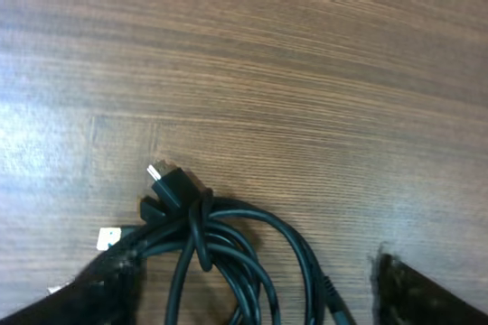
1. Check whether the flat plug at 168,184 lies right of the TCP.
no
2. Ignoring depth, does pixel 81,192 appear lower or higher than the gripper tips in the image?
higher
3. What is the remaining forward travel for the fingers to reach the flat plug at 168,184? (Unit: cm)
7.9 cm
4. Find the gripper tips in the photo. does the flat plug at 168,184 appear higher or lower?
higher
